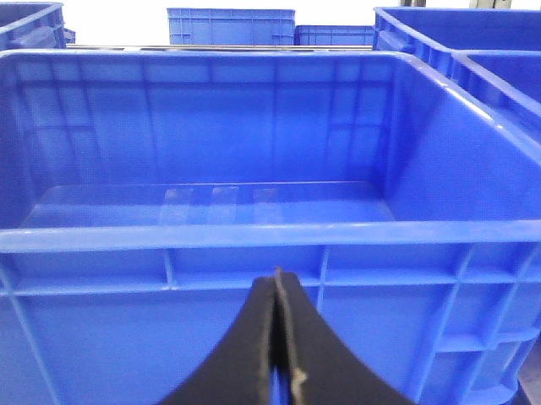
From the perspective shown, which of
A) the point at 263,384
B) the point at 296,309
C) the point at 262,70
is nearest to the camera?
the point at 263,384

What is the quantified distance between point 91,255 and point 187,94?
1.003ft

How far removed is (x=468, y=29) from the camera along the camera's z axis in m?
0.745

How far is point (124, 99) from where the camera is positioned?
0.452m

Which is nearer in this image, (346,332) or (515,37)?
(346,332)

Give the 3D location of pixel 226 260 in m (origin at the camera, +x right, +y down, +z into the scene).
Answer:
(-0.018, 0.030, 0.184)

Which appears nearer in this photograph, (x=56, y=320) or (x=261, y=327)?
(x=261, y=327)

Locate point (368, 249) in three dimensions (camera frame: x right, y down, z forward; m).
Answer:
(0.045, 0.025, 0.185)

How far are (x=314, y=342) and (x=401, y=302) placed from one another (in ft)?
0.468

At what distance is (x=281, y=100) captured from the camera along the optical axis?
464mm

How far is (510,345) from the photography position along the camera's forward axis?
23.4cm

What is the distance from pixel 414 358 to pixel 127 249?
16.8cm

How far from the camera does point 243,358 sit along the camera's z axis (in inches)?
2.94

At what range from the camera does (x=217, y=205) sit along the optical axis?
0.479 m

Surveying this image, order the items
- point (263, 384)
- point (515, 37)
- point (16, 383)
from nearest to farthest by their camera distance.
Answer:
point (263, 384) → point (16, 383) → point (515, 37)

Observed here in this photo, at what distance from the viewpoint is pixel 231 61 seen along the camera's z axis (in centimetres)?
43.7

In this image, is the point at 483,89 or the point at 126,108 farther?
the point at 126,108

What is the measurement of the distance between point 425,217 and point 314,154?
0.530 feet

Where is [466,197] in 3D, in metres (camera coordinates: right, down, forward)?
(0.151, 0.004, 0.318)

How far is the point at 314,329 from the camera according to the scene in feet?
0.275

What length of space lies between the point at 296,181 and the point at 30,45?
0.409m

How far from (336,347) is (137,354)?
6.67 inches

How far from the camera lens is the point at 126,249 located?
0.171 m
